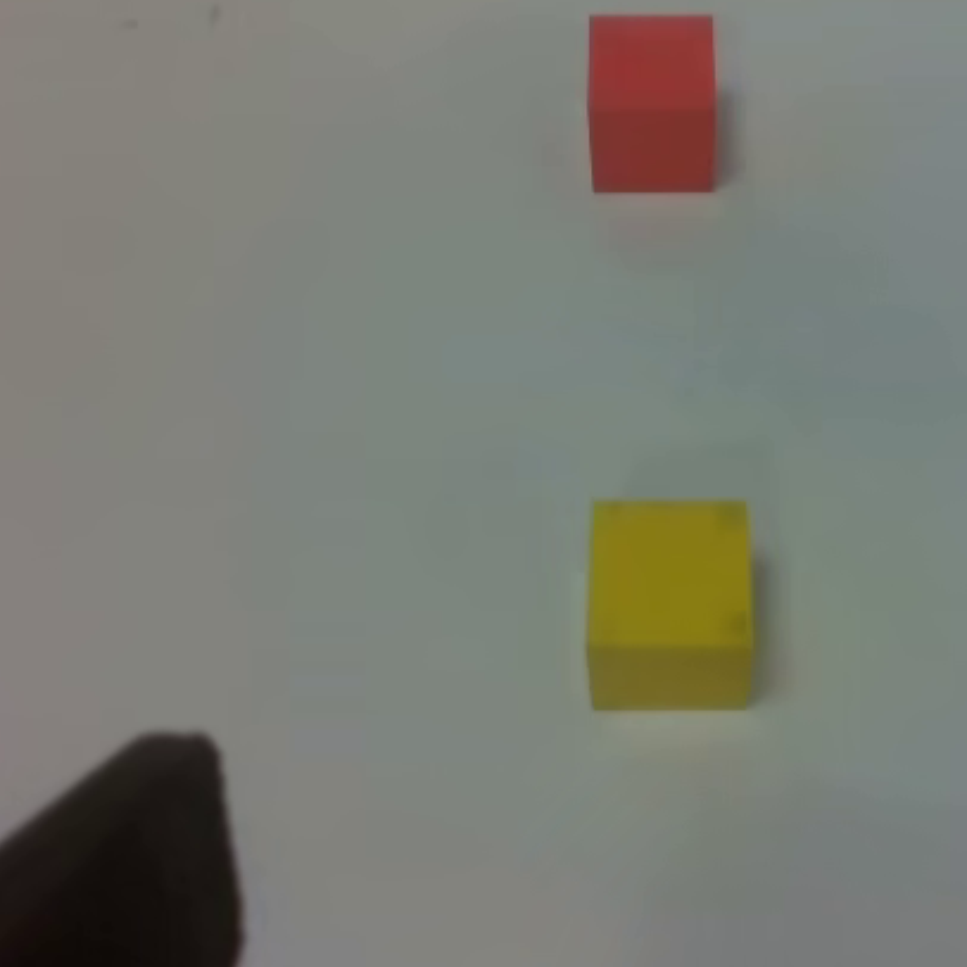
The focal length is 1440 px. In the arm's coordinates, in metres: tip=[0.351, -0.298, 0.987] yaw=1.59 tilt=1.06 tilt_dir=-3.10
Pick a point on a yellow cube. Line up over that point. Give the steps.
Yellow cube: at (666, 602)
Where the gripper would land: below the image
Offset right in the image ≈ -0.005 m
Offset up in the image ≈ 0.128 m
Image right, in the arm's axes = (cos(yaw), sin(yaw)) = (cos(1.59), sin(1.59)) = (-0.019, 1.000)
Image up, in the arm's axes = (-sin(yaw), cos(yaw)) = (-1.000, -0.019)
Move = offset right × image right + offset up × image up = -0.005 × (-0.019, 1.000) + 0.128 × (-1.000, -0.019) = (-0.128, -0.007) m
New position = tip + move = (0.351, -0.298) + (-0.128, -0.007) = (0.223, -0.305) m
Length of the move = √((-0.128)² + (-0.007)²) = 0.128 m
Lined up before moving (within 0.02 m)? 0.128 ≥ 0.02, so no
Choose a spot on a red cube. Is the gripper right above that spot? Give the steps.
Red cube: at (652, 98)
Where the gripper would land: below the image
Offset right in the image ≈ -0.007 m
Offset up in the image ≈ 0.297 m
Image right, in the arm's axes = (cos(yaw), sin(yaw)) = (cos(1.59), sin(1.59)) = (-0.019, 1.000)
Image up, in the arm's axes = (-sin(yaw), cos(yaw)) = (-1.000, -0.019)
Move = offset right × image right + offset up × image up = -0.007 × (-0.019, 1.000) + 0.297 × (-1.000, -0.019) = (-0.297, -0.013) m
New position = tip + move = (0.351, -0.298) + (-0.297, -0.013) = (0.054, -0.311) m
Length of the move = √((-0.297)² + (-0.013)²) = 0.297 m
Lined up (within 0.02 m)? 0.297 ≥ 0.02, so no
